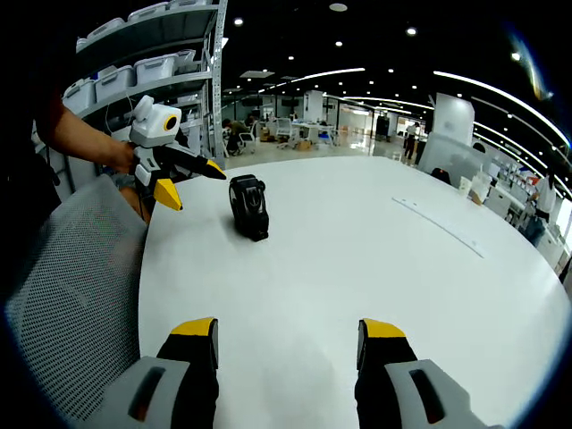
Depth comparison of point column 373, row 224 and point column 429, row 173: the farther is point column 429, row 173.
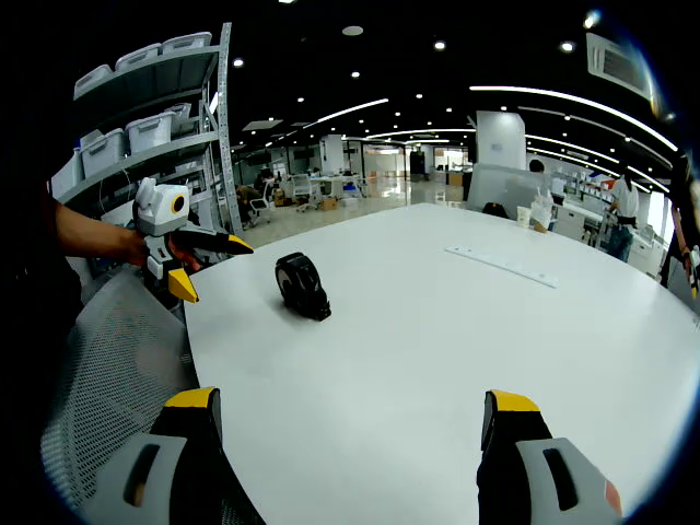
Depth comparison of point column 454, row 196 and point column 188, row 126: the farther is point column 454, row 196.
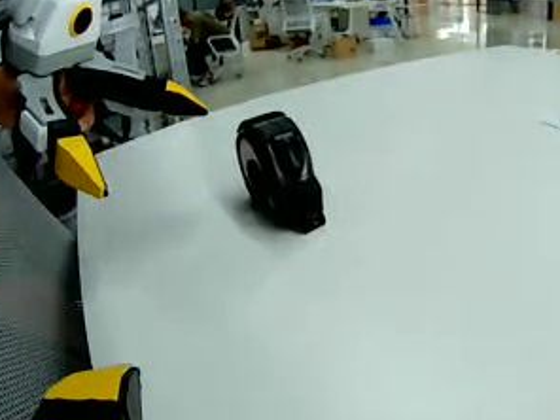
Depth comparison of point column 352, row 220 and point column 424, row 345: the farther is point column 352, row 220.
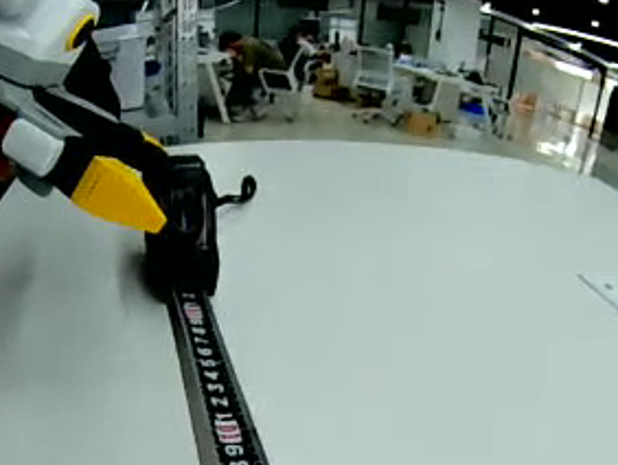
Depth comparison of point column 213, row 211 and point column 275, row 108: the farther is point column 275, row 108.
